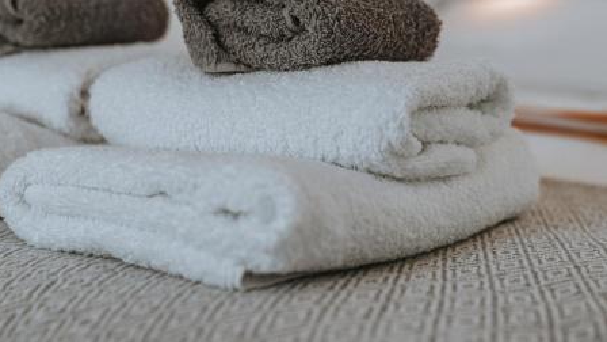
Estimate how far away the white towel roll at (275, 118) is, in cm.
64.3
